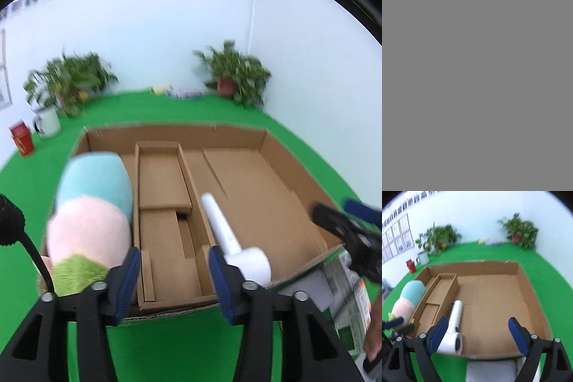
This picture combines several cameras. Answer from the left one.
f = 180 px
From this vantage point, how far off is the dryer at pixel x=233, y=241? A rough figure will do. 22 centimetres
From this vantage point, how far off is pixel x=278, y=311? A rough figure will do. 6 centimetres
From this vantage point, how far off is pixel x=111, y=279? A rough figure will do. 7 centimetres
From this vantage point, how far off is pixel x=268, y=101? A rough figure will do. 83 centimetres
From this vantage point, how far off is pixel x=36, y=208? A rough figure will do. 23 centimetres
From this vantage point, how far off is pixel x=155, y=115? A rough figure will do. 57 centimetres
